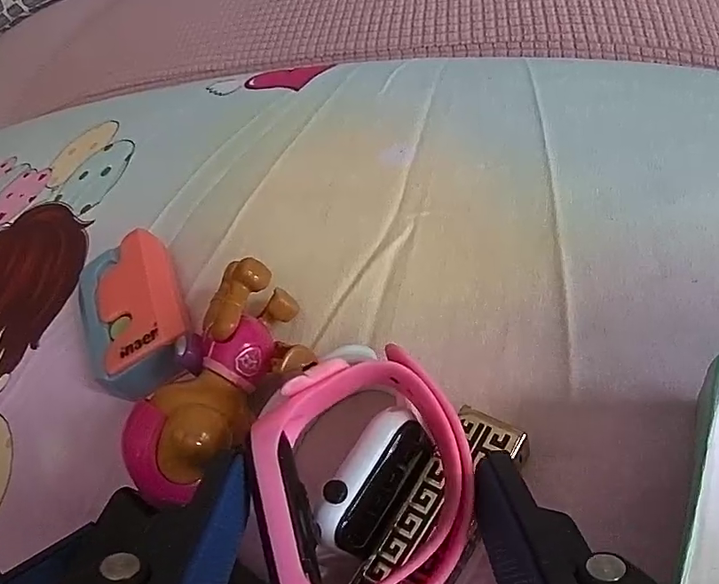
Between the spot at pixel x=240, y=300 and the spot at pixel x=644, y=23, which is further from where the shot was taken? The spot at pixel x=644, y=23
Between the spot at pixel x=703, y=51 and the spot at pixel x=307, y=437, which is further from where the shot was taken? The spot at pixel x=703, y=51
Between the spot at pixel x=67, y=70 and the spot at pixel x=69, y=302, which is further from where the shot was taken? The spot at pixel x=67, y=70
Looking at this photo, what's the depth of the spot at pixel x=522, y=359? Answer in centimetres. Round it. 15 cm
